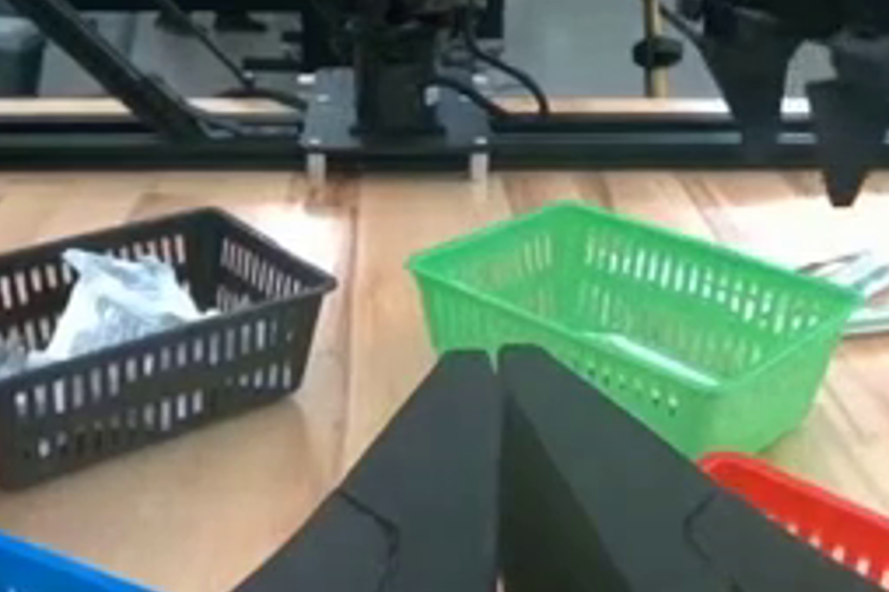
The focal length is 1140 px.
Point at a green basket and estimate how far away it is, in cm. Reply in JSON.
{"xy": [561, 278], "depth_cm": 54.2}
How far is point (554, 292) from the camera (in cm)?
54.1
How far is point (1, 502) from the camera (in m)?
0.412
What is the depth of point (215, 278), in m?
0.539
